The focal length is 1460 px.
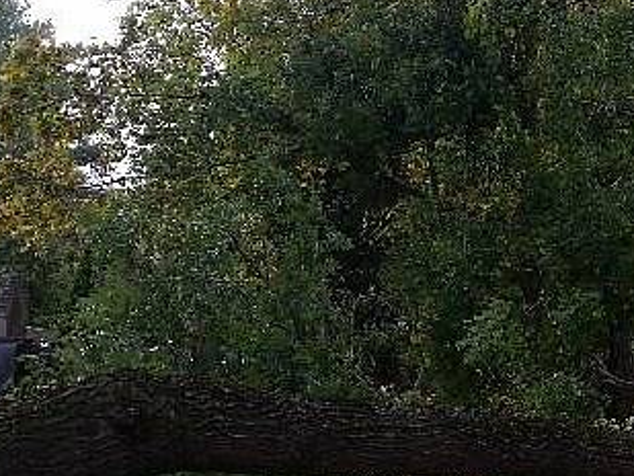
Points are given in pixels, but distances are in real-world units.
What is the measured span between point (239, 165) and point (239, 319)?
3.17 metres

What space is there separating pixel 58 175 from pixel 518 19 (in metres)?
6.51

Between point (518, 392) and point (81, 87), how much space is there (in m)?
6.51

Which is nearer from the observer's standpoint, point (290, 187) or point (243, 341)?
point (243, 341)

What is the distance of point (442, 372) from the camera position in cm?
1138

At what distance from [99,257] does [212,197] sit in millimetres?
1841

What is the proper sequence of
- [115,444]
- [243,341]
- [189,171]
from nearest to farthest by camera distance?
[115,444], [243,341], [189,171]

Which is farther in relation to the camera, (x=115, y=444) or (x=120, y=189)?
(x=120, y=189)

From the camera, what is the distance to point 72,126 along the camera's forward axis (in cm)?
1494

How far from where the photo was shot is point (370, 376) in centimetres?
1148

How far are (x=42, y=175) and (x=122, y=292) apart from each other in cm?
728

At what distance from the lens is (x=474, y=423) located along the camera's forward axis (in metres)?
9.02

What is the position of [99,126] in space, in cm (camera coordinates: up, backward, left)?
(111, -1483, 215)

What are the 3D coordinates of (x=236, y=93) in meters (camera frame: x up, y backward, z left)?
(1.21, -12.33, 0.66)

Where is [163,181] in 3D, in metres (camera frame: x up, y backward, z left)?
(0.49, -13.01, 1.34)

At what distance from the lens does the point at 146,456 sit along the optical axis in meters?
6.60

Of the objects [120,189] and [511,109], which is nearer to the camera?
[511,109]

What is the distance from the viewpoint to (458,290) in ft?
36.2

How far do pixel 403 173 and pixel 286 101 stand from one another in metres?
1.12

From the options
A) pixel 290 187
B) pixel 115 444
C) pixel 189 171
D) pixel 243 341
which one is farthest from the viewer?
pixel 189 171

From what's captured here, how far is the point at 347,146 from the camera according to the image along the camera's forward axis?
11855 mm

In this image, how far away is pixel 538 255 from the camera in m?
11.0

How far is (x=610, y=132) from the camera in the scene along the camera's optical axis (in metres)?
11.5
